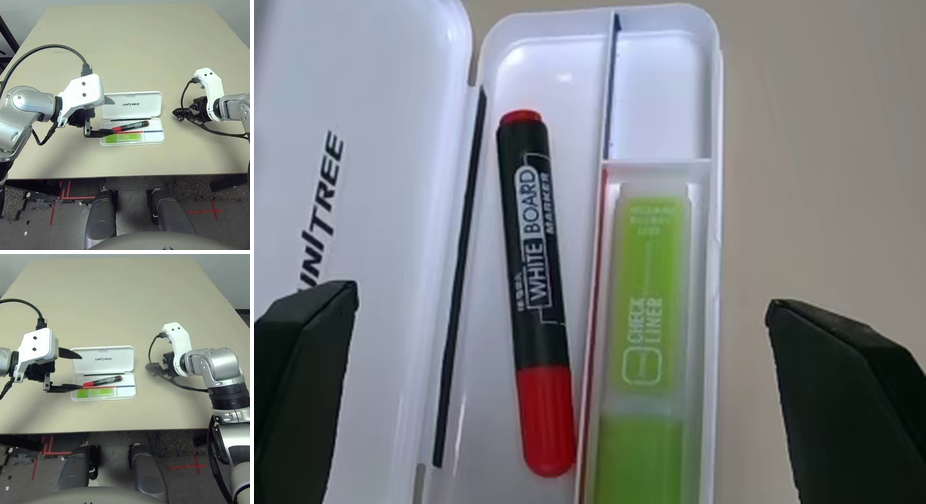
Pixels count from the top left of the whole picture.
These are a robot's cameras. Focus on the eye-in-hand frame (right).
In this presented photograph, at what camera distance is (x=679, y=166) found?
0.827 feet

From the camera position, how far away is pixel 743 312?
0.782 ft

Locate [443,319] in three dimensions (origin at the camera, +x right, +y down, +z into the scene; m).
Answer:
(-0.049, 0.023, 0.239)

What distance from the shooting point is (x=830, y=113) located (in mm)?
257

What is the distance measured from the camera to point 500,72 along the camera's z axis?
0.28m

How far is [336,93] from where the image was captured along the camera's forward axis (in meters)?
0.22

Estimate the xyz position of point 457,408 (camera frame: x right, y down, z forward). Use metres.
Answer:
(-0.044, 0.052, 0.236)

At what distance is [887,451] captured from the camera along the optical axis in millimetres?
87

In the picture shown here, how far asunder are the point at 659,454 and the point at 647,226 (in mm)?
73

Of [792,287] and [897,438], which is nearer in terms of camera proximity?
[897,438]

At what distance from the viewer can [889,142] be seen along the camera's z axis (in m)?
0.25

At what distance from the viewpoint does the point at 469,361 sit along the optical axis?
24.1 cm

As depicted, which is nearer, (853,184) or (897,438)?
(897,438)

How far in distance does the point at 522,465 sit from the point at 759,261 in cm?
10.1

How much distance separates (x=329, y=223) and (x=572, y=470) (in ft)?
0.35

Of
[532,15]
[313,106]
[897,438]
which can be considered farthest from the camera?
[532,15]

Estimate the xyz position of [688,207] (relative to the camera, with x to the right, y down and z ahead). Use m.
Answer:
(0.032, -0.014, 0.247)

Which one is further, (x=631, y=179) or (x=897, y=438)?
(x=631, y=179)

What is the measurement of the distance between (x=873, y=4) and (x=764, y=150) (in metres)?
0.07

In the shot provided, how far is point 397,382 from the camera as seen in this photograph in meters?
0.23

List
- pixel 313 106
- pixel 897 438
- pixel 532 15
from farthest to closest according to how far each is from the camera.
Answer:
pixel 532 15
pixel 313 106
pixel 897 438

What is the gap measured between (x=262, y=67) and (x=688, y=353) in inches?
6.00

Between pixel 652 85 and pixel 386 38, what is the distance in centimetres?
9.4
